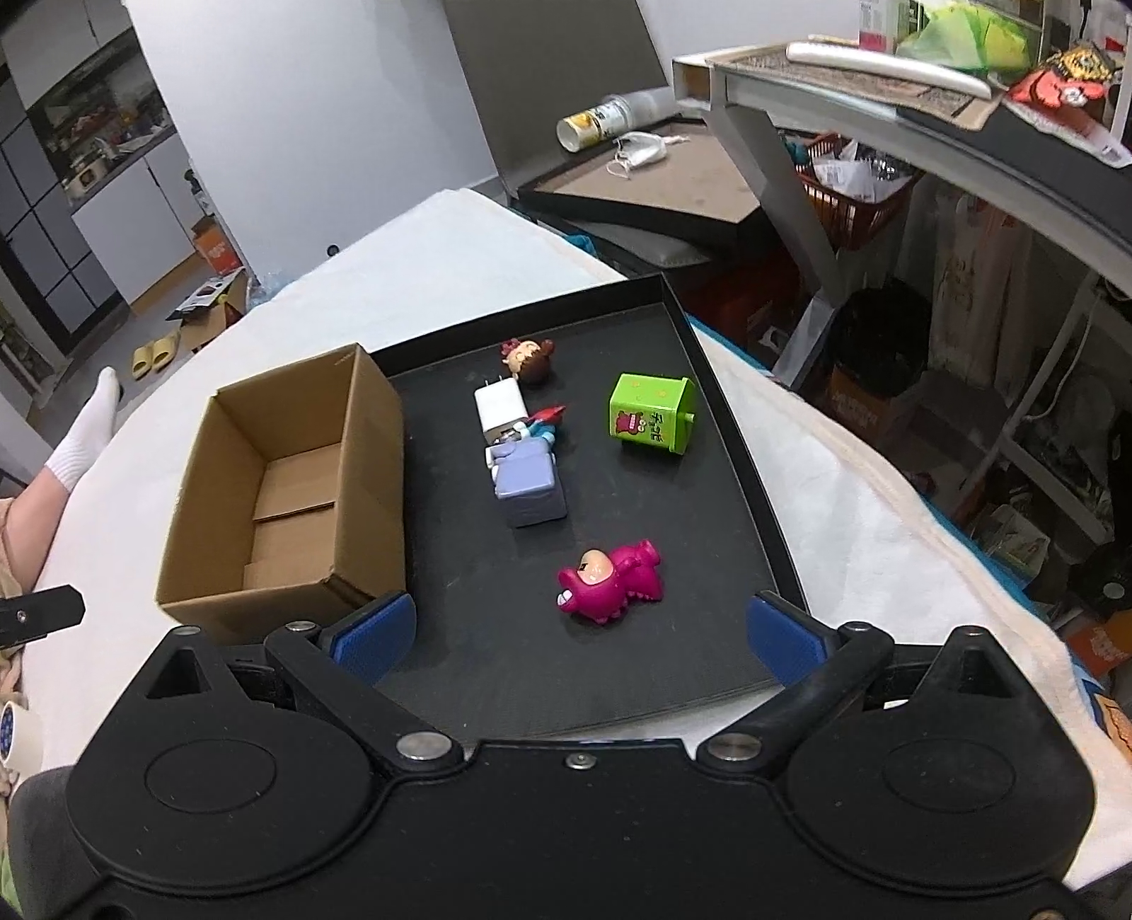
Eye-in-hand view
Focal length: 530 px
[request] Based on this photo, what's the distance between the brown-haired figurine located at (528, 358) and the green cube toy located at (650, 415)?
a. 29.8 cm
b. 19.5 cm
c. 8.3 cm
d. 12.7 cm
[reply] d.
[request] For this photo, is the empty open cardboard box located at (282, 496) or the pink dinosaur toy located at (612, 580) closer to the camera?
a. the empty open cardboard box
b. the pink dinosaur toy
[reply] b.
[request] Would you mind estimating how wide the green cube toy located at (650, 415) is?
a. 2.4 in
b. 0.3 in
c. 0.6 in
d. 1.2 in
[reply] a.
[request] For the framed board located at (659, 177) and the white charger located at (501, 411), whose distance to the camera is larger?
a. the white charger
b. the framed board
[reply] b.
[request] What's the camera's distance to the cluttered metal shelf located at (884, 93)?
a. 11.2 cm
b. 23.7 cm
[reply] b.
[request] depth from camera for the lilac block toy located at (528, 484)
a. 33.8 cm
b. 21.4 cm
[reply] a.
